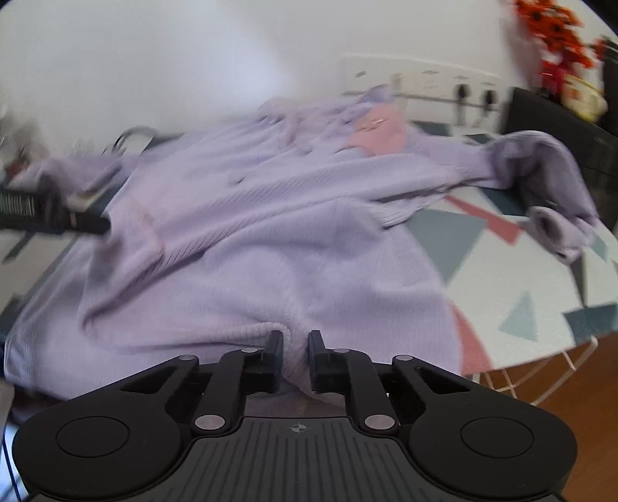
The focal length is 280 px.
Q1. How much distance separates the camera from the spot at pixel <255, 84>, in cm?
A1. Approx. 56.6 cm.

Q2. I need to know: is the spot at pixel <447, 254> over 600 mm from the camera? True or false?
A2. False.

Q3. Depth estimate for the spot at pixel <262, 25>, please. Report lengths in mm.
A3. Approx. 467 mm.

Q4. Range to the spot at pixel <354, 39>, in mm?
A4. Approx. 479 mm.

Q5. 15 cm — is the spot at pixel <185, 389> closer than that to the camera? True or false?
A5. True.

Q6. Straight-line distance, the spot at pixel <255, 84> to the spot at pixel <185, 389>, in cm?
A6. Approx. 67.6 cm.

